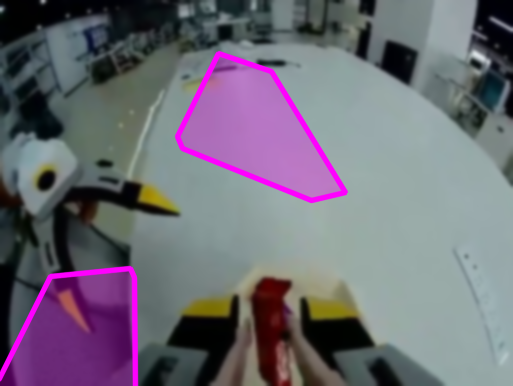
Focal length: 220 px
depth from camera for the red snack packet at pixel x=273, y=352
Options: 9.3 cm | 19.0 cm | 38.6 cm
9.3 cm
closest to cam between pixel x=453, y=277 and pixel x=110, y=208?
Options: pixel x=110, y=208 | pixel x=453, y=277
pixel x=453, y=277
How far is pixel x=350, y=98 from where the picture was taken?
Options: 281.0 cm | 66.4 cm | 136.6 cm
66.4 cm
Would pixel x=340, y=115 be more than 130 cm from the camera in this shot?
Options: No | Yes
No
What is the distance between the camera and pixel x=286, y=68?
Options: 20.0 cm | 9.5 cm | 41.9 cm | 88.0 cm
88.0 cm
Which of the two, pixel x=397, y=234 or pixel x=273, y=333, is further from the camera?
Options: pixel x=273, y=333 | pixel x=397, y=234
pixel x=397, y=234
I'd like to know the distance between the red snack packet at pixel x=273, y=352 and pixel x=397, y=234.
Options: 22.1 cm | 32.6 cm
32.6 cm
